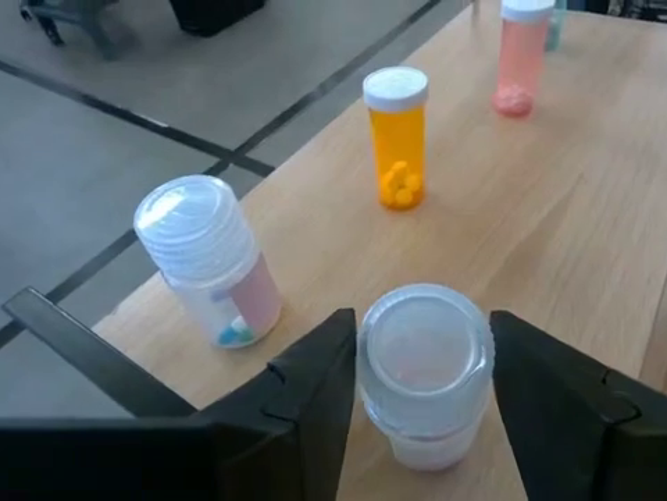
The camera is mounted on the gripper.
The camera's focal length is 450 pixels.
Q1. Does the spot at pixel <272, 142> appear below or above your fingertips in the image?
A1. above

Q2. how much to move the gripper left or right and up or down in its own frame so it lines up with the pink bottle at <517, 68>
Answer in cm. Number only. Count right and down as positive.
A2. [6, -7]

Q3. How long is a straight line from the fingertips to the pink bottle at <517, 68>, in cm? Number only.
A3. 20

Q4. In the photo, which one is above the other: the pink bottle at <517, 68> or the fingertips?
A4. the pink bottle at <517, 68>

